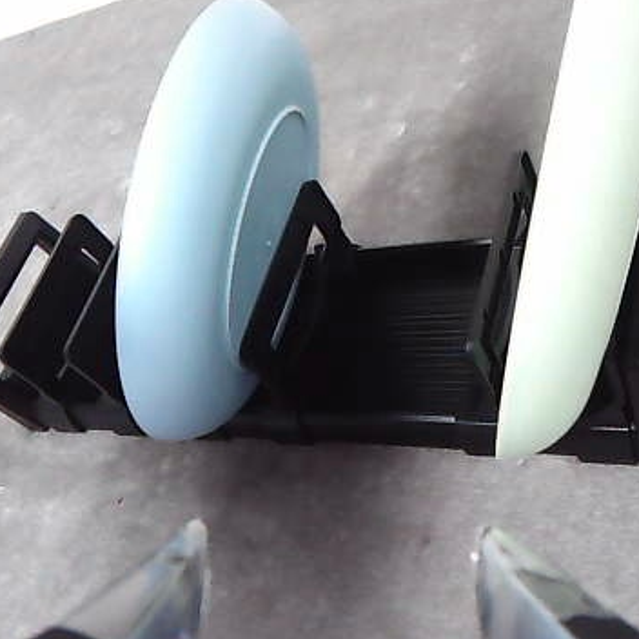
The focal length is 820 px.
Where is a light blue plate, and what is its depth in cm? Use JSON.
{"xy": [229, 146], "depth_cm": 30.0}
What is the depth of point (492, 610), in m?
0.118
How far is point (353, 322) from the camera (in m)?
0.446
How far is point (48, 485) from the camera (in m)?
0.503
